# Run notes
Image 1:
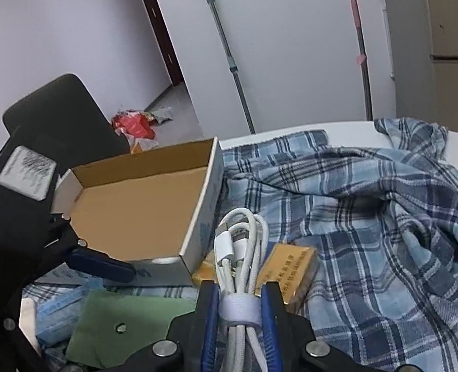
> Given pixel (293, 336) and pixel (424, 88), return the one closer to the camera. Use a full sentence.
Between pixel (293, 336) and pixel (424, 88), the one closer to the camera is pixel (293, 336).
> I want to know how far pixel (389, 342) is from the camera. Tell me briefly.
Pixel (389, 342) sits 15.7 centimeters from the camera.
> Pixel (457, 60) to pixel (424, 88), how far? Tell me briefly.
The 3D distance between pixel (457, 60) and pixel (424, 88) comes to 16.9 centimeters.
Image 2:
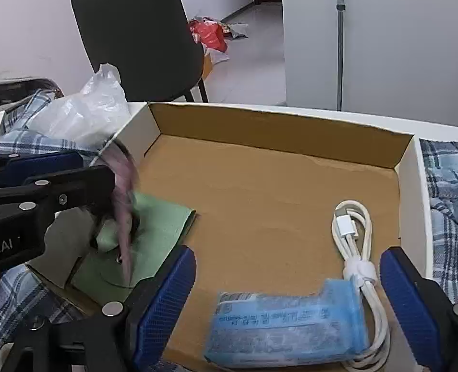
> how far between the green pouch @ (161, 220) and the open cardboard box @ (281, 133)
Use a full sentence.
From the green pouch @ (161, 220) to the open cardboard box @ (281, 133) it is 11.6 centimeters.
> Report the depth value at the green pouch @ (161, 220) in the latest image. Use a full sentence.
Seen from the camera, the green pouch @ (161, 220) in the latest image lies at a depth of 21.6 centimeters.
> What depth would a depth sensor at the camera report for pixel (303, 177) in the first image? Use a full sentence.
From where the picture was taken, pixel (303, 177) in the first image is about 30.8 centimeters away.
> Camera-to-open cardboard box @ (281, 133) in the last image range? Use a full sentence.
The z-distance from the camera to the open cardboard box @ (281, 133) in the last image is 23.4 centimeters.
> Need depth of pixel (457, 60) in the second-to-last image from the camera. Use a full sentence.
Pixel (457, 60) in the second-to-last image is at a depth of 65.8 centimeters.
